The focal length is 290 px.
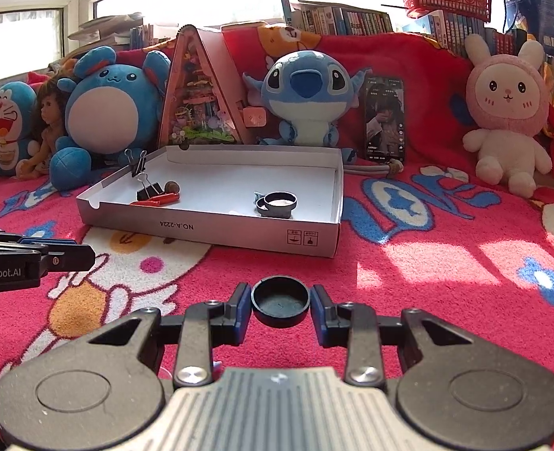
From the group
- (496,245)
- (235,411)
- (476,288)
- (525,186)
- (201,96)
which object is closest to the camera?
(235,411)

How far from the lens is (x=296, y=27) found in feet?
1.67

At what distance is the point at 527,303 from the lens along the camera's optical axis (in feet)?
0.60

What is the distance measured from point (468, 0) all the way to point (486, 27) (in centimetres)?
7.0

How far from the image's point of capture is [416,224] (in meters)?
0.30

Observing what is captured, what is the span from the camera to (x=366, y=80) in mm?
474

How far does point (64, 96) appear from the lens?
44.8cm

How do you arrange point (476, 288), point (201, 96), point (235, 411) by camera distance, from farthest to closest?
1. point (201, 96)
2. point (476, 288)
3. point (235, 411)

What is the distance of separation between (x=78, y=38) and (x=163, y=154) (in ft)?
1.60

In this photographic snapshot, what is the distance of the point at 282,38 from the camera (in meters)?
0.47

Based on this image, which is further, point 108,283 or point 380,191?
point 380,191

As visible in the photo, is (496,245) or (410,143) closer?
(496,245)

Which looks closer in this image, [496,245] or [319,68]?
[496,245]

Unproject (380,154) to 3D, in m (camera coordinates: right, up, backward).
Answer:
(0.182, 0.124, -0.490)

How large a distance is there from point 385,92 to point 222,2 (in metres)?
0.54

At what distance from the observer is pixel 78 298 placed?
0.673ft

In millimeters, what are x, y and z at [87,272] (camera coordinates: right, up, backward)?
(-178, -45, -236)

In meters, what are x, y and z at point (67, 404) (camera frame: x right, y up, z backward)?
(-0.041, -0.035, -0.039)

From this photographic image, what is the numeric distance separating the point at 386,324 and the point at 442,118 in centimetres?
52.6

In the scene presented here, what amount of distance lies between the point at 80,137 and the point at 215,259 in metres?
0.41

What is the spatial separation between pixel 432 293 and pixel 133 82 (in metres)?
0.55

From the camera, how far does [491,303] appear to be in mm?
190

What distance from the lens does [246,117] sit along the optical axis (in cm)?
47.8
